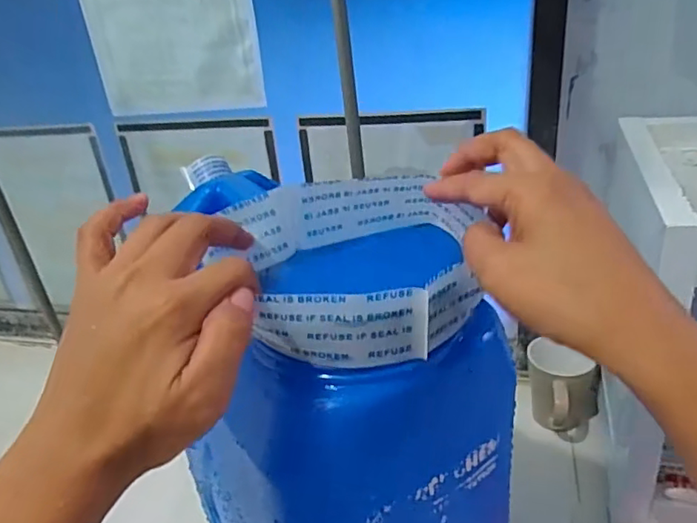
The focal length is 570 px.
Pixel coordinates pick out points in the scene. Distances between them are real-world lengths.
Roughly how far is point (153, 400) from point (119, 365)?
0.02m

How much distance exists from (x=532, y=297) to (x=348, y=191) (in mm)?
123

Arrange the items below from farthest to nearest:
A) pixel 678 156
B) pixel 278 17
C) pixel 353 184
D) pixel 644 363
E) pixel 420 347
pixel 278 17
pixel 678 156
pixel 353 184
pixel 420 347
pixel 644 363

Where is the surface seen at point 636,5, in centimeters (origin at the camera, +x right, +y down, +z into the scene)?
(31.3, -27.8, 61.5)

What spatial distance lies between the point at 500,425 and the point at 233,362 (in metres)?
0.18

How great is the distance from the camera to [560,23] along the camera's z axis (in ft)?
1.97

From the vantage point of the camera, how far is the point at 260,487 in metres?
0.30

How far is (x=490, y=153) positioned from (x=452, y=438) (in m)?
0.15

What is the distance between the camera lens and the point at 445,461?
312mm

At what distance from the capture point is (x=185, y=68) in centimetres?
74.1

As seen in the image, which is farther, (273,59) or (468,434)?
(273,59)

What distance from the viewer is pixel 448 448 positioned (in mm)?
311

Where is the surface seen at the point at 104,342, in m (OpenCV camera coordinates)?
(-0.097, 0.032, 0.226)

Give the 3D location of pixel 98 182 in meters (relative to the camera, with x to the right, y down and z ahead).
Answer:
(-0.368, -0.117, 0.840)

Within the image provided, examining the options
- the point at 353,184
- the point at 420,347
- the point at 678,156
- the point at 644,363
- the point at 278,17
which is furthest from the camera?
the point at 278,17

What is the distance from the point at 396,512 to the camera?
304mm

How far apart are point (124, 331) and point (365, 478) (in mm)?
144

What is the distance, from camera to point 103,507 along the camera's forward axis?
233 mm

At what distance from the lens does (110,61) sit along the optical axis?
76.1 centimetres

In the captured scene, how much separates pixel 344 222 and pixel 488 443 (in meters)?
0.15

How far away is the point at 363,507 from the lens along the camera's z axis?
0.963 feet

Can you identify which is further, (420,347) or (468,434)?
(468,434)
